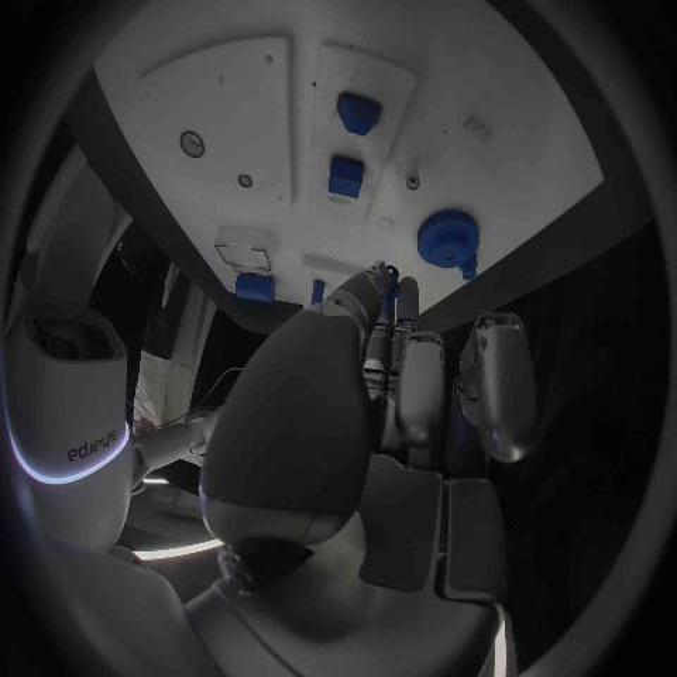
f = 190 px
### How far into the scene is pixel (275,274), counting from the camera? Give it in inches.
11.1

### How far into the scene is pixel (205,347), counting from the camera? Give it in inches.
54.4

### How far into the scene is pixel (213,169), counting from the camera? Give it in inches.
4.5

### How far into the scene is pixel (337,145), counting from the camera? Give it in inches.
4.0

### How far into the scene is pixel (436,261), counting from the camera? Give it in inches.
6.8

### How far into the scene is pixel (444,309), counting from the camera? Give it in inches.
12.2

